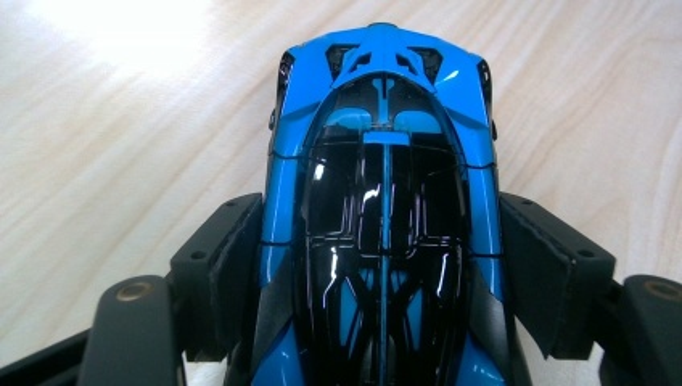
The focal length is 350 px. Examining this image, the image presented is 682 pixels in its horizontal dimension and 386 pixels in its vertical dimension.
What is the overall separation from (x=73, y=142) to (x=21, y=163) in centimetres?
1.8

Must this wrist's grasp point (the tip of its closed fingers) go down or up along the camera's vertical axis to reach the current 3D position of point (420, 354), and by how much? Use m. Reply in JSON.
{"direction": "down", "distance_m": 0.024}

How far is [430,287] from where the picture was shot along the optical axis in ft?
0.235

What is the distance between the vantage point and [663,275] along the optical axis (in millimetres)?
112

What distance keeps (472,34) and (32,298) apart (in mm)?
189

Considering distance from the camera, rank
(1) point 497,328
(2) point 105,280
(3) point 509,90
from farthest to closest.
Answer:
(3) point 509,90 > (2) point 105,280 > (1) point 497,328

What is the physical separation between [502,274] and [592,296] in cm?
1.8

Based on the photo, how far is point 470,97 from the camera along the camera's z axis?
9.0cm

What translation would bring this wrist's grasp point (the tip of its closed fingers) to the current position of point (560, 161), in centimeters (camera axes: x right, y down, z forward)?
(7.1, -1.9, 1.5)

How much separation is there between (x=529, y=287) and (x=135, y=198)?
122 mm

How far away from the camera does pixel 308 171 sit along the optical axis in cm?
8.3

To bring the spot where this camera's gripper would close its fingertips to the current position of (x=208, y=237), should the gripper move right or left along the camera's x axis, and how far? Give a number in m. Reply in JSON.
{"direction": "left", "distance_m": 0.036}

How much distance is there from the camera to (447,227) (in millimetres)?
76

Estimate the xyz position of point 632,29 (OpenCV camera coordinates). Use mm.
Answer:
(128, -72, 153)

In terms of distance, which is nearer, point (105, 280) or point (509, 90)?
point (105, 280)

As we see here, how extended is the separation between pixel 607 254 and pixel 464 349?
3.2 centimetres

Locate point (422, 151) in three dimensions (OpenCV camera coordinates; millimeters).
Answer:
(19, -10, 81)

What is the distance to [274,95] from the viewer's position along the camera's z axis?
137 mm

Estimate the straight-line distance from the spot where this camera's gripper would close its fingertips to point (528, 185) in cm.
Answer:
5.9

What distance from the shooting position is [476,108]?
8.9 cm

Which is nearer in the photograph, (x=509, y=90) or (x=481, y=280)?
(x=481, y=280)

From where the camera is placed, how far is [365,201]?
0.077 m

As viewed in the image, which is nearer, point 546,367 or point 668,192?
point 546,367

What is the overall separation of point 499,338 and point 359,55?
0.247ft

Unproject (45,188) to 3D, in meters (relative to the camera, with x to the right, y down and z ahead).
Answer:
(-0.104, -0.002, 0.122)

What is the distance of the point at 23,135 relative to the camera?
0.425 feet

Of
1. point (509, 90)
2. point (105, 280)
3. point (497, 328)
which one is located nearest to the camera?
point (497, 328)
